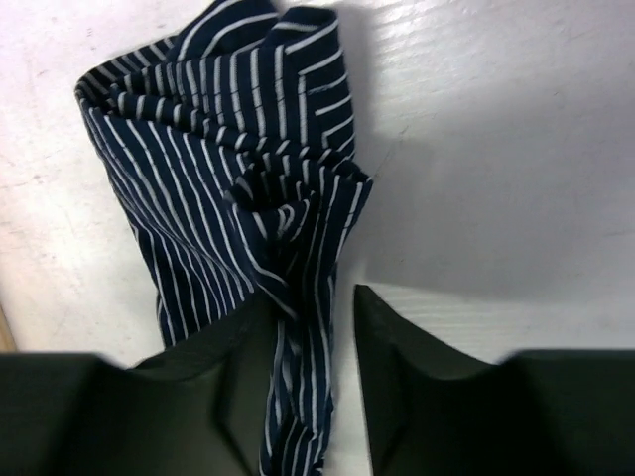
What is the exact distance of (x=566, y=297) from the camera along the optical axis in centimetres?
13.4

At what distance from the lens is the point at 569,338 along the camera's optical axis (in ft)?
0.464

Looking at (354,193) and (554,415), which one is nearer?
(554,415)

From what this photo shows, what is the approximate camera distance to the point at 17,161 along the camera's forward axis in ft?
0.646

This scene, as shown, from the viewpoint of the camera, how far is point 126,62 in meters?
0.143

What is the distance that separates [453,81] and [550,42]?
2.5cm

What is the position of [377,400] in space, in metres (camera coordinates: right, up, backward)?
(0.015, -0.041, -0.096)

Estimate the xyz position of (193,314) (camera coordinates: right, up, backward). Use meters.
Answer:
(-0.055, -0.036, -0.178)

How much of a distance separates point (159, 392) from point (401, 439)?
0.161 ft

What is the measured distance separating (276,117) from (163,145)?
0.043 m

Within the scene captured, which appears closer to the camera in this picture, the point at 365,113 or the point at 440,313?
the point at 365,113

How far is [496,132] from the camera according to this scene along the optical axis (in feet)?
0.383

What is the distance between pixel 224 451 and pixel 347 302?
105 mm

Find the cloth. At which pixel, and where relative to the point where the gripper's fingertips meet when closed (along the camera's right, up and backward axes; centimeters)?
(228, 178), offset (-2.7, 3.8, 1.7)

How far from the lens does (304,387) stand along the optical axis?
0.558ft

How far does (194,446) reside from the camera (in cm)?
5.8

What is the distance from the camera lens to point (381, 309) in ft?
0.371
